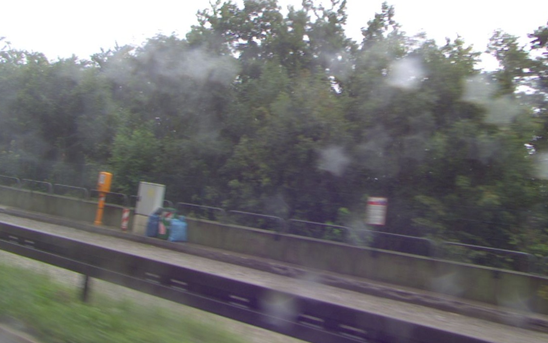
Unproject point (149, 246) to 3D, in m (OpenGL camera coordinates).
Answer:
(-3.57, -2.09, -14.15)

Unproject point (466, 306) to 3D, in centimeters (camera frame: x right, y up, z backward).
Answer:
(379, -254, -909)

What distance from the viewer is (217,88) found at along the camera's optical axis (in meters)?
21.5

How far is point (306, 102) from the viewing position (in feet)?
59.6

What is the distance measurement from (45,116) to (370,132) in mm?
19771

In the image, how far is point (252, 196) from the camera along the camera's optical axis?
18.8 meters

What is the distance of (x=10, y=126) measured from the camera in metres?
31.8

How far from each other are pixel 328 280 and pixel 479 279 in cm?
329

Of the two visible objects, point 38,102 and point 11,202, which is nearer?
point 11,202

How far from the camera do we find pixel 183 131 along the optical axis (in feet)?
75.1

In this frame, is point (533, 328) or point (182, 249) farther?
point (182, 249)

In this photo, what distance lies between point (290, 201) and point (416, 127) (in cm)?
584

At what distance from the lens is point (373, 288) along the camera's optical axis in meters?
10.3

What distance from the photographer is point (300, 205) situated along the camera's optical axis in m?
17.3

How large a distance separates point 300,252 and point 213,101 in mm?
11105

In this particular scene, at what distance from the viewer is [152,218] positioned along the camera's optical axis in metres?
14.5

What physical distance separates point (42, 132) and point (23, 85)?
3.27 m

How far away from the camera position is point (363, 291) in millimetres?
10376

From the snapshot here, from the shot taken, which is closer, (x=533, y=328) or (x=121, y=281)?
(x=533, y=328)

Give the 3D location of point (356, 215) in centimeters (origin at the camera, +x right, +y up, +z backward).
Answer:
(277, -143, -1592)

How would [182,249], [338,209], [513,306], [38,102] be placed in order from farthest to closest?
1. [38,102]
2. [338,209]
3. [182,249]
4. [513,306]

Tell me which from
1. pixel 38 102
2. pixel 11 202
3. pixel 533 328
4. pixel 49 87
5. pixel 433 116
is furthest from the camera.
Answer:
pixel 38 102

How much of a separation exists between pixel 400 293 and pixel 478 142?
6461 mm
